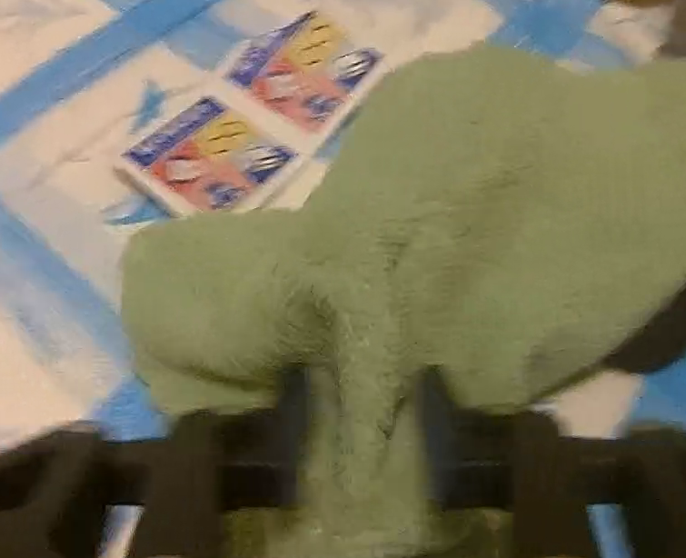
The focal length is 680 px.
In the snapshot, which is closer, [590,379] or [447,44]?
[590,379]

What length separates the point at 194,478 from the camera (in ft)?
0.276

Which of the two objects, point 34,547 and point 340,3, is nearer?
point 34,547

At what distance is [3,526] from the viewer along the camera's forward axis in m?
0.066

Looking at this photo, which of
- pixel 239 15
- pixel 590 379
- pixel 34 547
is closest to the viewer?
pixel 34 547

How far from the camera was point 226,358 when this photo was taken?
6.12 inches

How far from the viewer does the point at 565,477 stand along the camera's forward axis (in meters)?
0.084

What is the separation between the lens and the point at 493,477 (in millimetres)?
99

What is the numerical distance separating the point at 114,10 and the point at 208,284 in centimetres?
14.9

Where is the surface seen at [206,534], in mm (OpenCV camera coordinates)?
(-15, 29, 71)

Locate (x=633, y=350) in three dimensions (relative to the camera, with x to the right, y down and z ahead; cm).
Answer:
(9.0, 2.4, 19.7)

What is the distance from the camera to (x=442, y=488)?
3.91 inches

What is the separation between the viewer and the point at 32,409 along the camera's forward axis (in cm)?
17.1

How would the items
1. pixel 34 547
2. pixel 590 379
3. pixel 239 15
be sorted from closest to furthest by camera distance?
pixel 34 547 → pixel 590 379 → pixel 239 15

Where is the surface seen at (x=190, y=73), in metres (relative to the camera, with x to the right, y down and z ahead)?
(-0.056, -0.074, 0.235)

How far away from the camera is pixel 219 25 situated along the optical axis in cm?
24.9

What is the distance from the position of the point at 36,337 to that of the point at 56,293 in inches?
0.60

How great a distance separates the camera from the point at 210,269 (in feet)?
0.550

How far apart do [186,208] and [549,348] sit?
116mm

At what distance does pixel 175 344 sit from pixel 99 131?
3.77 inches

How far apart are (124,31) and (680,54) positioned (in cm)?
22.1

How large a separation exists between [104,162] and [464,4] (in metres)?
0.165

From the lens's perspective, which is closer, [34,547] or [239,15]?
[34,547]
